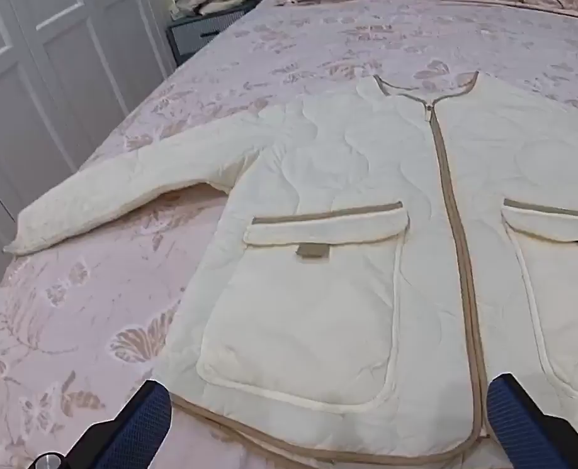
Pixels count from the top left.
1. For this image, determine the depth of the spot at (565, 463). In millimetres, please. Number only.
54
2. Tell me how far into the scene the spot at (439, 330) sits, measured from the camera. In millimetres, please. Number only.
278
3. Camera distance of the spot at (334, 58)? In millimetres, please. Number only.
801
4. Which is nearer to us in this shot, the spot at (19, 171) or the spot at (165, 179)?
spot at (165, 179)
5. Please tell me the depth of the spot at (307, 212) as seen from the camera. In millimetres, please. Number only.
408
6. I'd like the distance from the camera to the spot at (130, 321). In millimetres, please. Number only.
375
